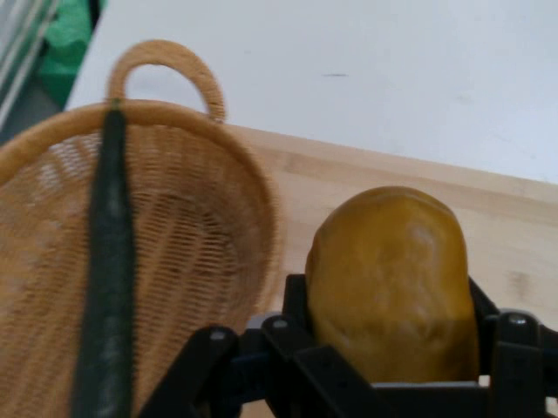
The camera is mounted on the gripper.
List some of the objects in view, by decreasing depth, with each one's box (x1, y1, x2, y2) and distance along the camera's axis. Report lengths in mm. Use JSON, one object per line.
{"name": "green plastic object", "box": [37, 0, 92, 107], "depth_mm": 752}
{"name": "brown wicker basket", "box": [0, 41, 283, 417], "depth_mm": 451}
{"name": "wooden cutting board", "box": [229, 126, 558, 329], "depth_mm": 437}
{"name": "green cucumber", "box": [71, 104, 135, 418], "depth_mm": 319}

